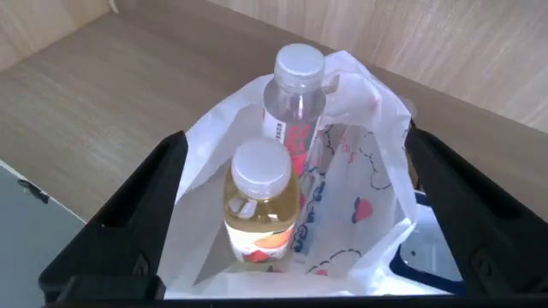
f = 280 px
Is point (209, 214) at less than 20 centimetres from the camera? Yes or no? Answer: no
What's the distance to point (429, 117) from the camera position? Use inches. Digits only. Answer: 17.1
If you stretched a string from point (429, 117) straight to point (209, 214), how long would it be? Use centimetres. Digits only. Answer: 36.0
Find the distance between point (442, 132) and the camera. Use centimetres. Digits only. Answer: 42.2
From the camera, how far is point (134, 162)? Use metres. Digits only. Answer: 0.341
